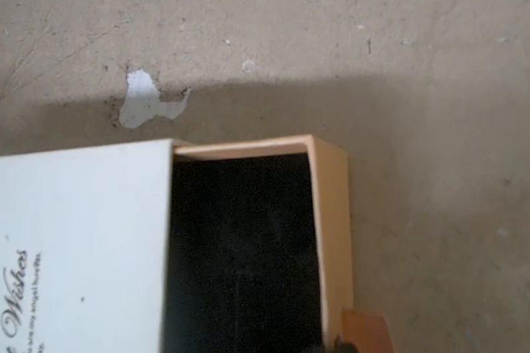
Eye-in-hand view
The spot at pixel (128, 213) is 0.035 m above the table.
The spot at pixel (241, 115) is 0.000 m above the table.
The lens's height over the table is 0.128 m.
